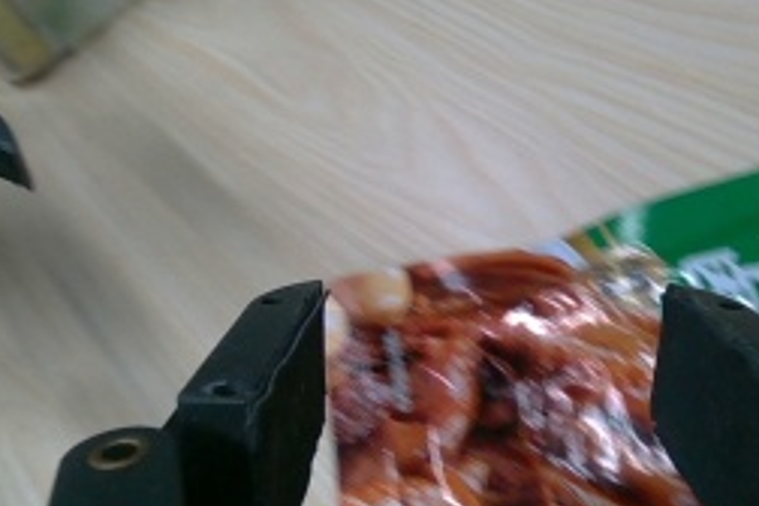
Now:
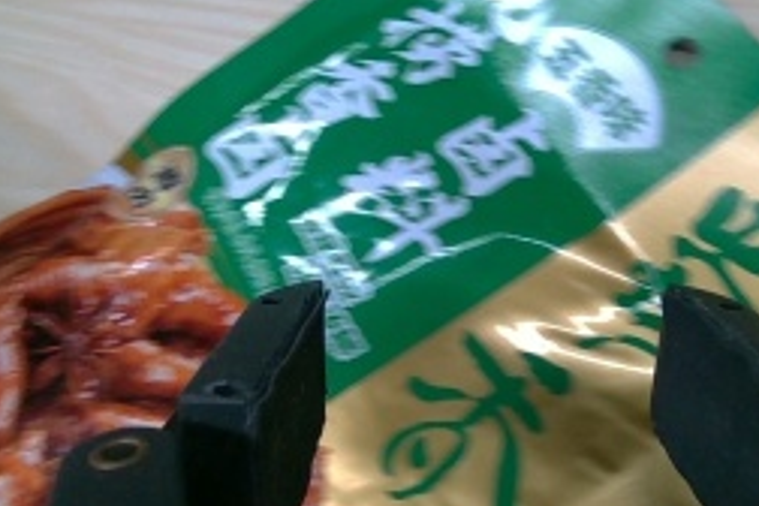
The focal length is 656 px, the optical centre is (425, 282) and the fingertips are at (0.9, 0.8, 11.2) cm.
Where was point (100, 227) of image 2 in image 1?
[564, 300]
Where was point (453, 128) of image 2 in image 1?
out of view
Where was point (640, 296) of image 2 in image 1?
out of view
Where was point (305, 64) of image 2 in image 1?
out of view
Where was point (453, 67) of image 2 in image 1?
out of view
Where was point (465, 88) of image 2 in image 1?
out of view
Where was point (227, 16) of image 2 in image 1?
[692, 141]
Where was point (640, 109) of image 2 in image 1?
out of view
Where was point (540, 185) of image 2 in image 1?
out of view
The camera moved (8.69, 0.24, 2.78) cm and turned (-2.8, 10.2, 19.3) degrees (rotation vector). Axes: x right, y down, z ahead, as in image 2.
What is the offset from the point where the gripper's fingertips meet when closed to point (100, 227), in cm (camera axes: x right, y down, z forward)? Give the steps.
In image 1: (564, 300)
Lens distortion: small
Corrected for the turn = (564, 300) rotated by (2.8, -10.2, -19.3) degrees = (440, 242)
Disparity in x = 440 - 100 = 340 px
Pixels from centre = 440 - 425 = 15 px
Depth = (focal length * move right - pixels from centre * move ahead) / disparity = (656 * 8.69 - 15 * 2.78) / 340 = (5700.64 - 41.7) / 340 = 5658.94 / 340 = 16.6 cm
Right of the camera = (x - centre x) * depth / focal length = (100 - 425) * 16.6 / 656 = -8.2 cm
Down from the camera = (y - centre y) * depth / focal length = (227 - 282) * 16.6 / 656 = -1.4 cm
Offset = (right, down, depth) - fingertips = (-8.2, -1.4, 16.6) - (0.9, 0.8, 11.2) = (-9.1, -2.2, 5.4) cm
Is that point where the fingertips would close? no
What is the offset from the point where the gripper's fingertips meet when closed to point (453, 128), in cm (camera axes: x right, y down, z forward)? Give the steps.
In image 1: out of view, so can't triangulate
Estimated depth ~ 15.3 cm
Right of the camera = (x - centre x) * depth / focal length = (453 - 425) * 15.3 / 656 = 0.7 cm
Down from the camera = (y - centre y) * depth / focal length = (128 - 282) * 15.3 / 656 = -3.6 cm
Offset = (right, down, depth) - fingertips = (0.7, -3.6, 15.3) - (0.9, 0.8, 11.2) = (-0.2, -4.4, 4.1) cm
Is that point where the fingertips would close? no
